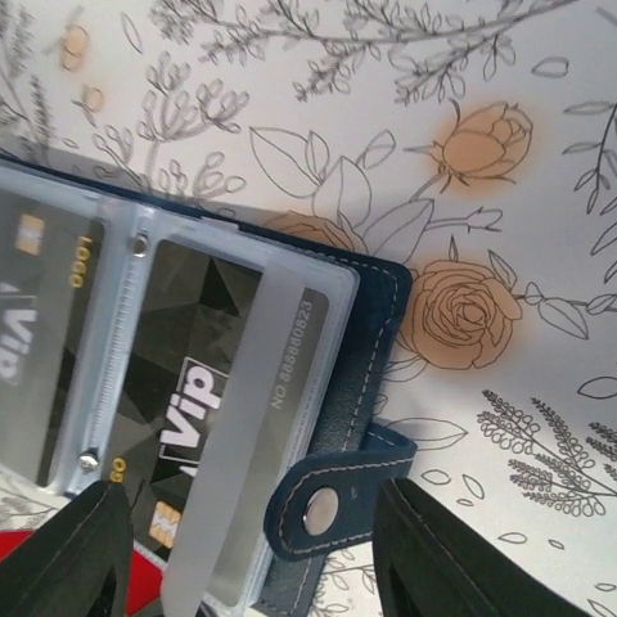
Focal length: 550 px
The red credit card near (x=144, y=590) is the target. Which way does the black credit card near (x=31, y=244) have to move in the image to reach it, right or left?
A. left B. right
B
Going by the picture alone, is the black credit card near (x=31, y=244) up or down from the red credit card near (x=144, y=590)? Pick one.
A. up B. down
A
Is 67mm forward too far, in the sense that the gripper's fingertips would go past the red credit card near (x=144, y=590)?
A. Yes B. No
A
